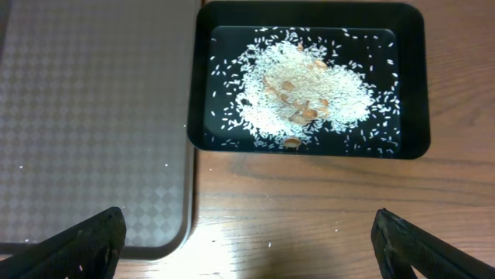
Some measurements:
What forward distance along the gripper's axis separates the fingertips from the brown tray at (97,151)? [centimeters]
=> approximately 21.9 cm
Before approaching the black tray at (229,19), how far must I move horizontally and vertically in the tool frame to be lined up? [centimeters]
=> left by 2.3 cm; up by 7.6 cm
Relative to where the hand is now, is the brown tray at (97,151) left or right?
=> left
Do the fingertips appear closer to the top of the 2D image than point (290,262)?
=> yes
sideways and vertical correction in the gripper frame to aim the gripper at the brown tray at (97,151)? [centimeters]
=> left by 19.7 cm; down by 8.1 cm
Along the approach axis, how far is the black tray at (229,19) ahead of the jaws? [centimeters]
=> approximately 29.6 cm
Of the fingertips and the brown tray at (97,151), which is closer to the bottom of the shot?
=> the fingertips
